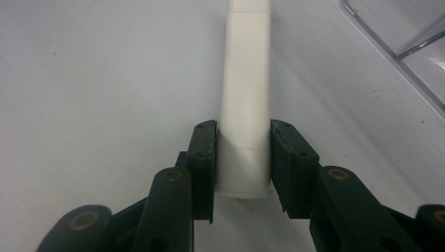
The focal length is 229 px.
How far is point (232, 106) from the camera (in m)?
0.084
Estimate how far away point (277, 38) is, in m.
0.116
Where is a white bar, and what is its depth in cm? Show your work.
Location: (245, 98)
Edges: (222, 98), (268, 98)
Span in pixels = 268 - 222 = 46 px
Real span ≈ 1.7 cm
Distance = focal length · real span / span in pixels = 229 · 1.7 / 46 = 8.5 cm
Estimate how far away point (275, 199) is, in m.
0.109
